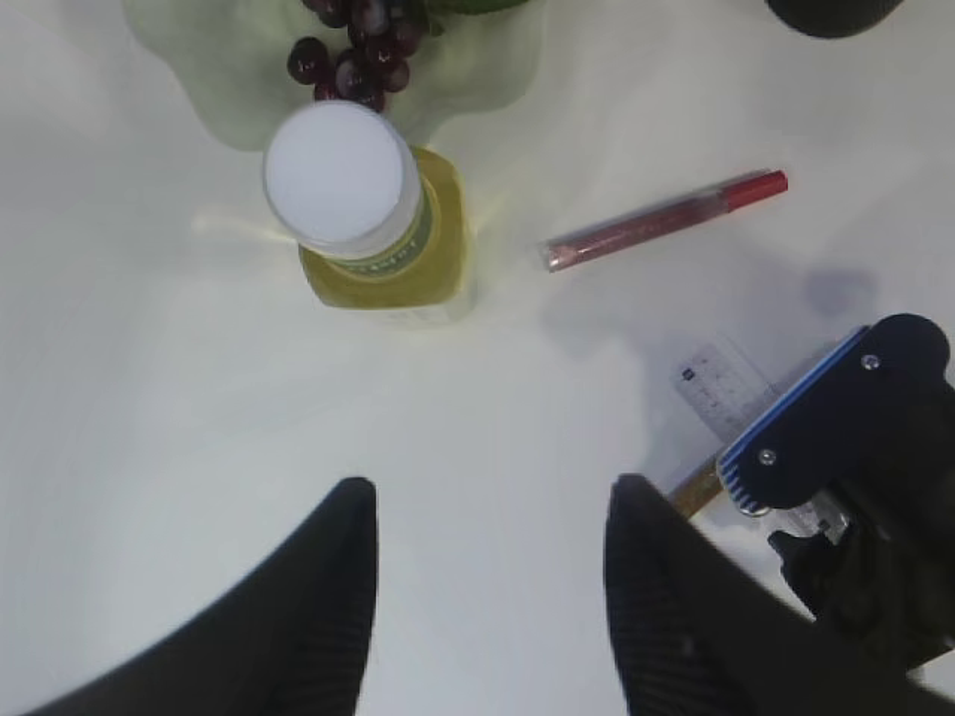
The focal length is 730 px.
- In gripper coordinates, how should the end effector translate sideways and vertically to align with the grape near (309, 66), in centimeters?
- To line the gripper up with the grape near (309, 66) in its own frame, it should move 8.9 cm left and 6.5 cm up.
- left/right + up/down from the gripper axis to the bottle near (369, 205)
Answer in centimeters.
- The gripper should go 3.1 cm left and 3.5 cm up.
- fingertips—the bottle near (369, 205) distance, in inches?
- I estimate 4.0 in.
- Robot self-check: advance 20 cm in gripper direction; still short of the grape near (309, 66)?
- Yes.
